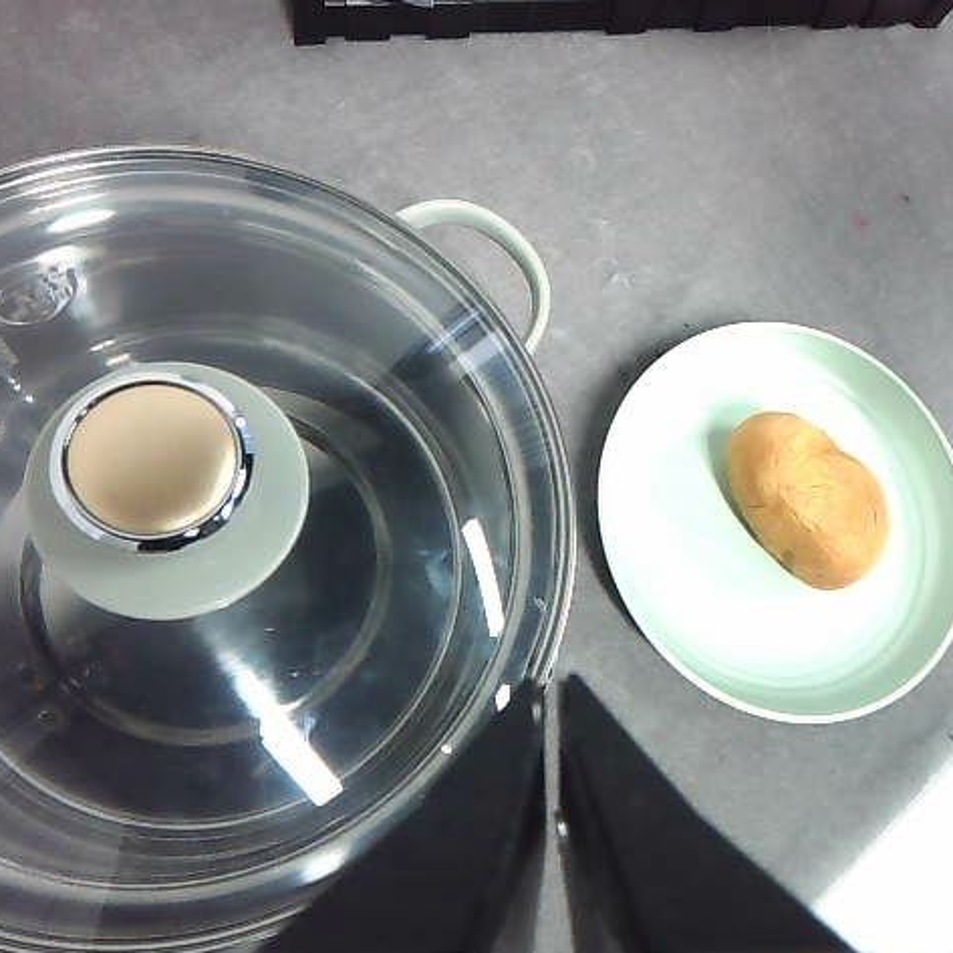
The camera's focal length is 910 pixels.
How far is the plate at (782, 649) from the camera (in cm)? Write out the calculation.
Physical size ≈ 20.4 cm
Opposite edges: (641, 377), (932, 668)
Apparent size = √((932 − 641)² + (668 − 377)²) = 412 px
Distance from the camera = focal length × physical size ÷ apparent size = 910 × 20.4 ÷ 412 = 45.1 cm
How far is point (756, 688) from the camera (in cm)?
44.7
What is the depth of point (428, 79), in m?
0.498
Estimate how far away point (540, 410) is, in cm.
31.5
